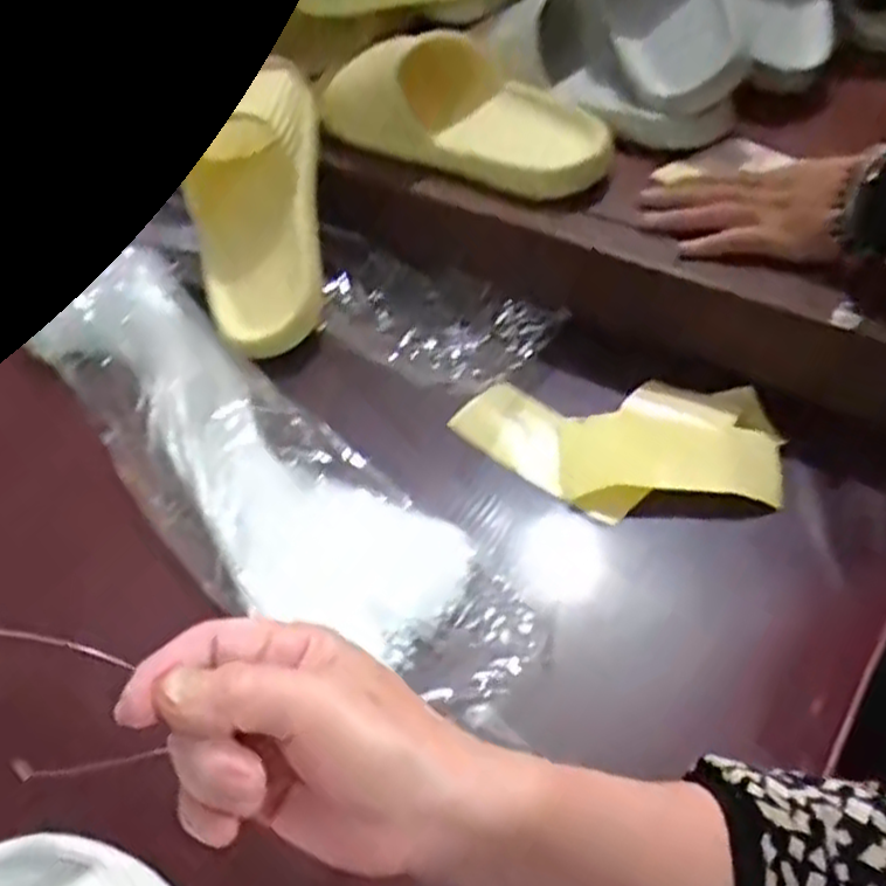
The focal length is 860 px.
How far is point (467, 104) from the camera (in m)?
0.606
